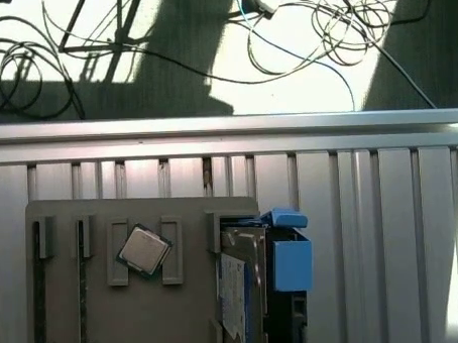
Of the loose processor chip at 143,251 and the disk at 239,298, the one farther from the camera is the loose processor chip.
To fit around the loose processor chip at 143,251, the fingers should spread 37 millimetres.
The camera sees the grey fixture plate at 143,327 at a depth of 352 millimetres.
